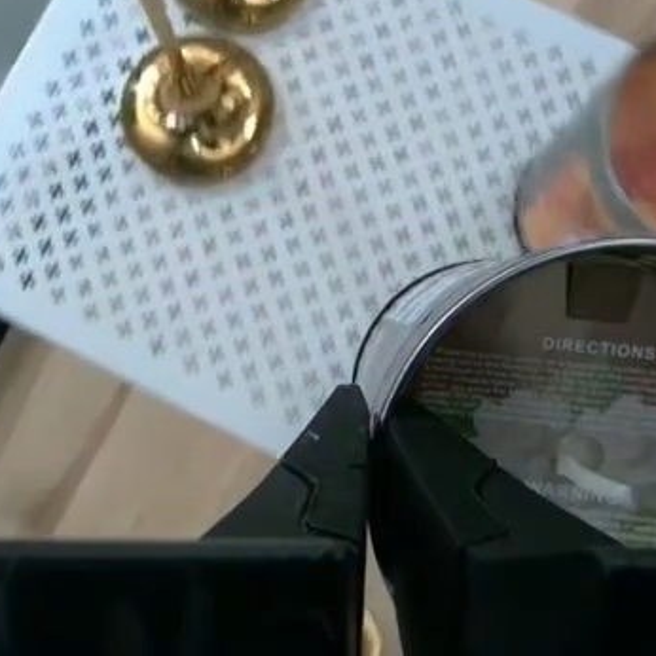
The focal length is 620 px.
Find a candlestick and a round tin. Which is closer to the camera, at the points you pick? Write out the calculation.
Candlestick: at (200, 90), depth ≈ 24.6 cm
Round tin: at (630, 364), depth ≈ 11.4 cm
Comparison: 11.4 < 24.6
Answer: round tin
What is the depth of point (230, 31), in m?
0.270
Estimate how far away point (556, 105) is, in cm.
26.5
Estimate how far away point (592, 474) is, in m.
0.114
